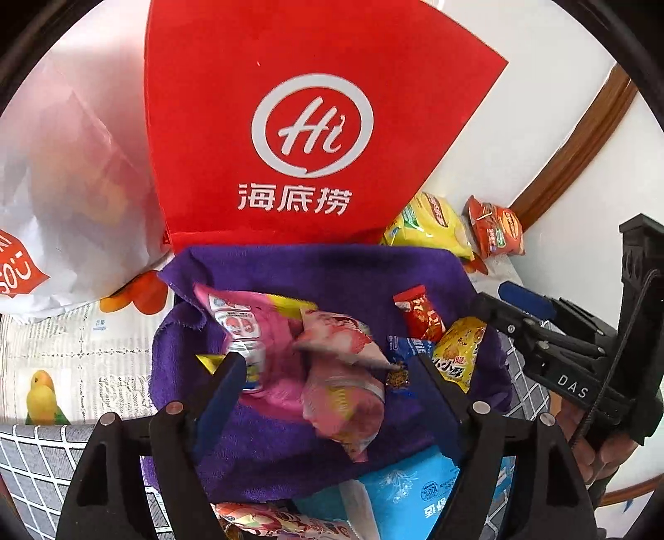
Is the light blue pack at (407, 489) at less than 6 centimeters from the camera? No
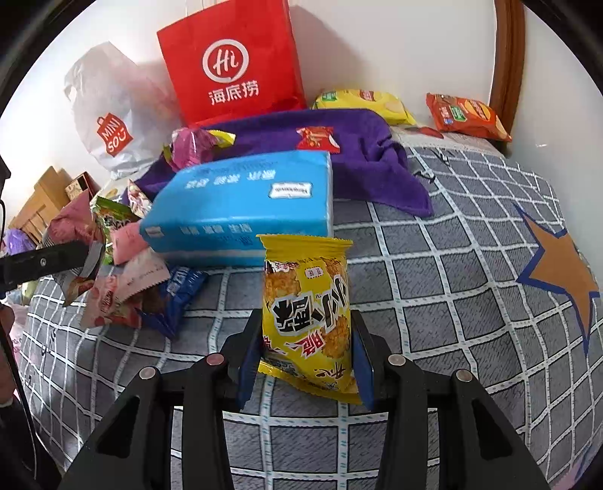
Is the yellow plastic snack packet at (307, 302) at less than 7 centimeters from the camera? No
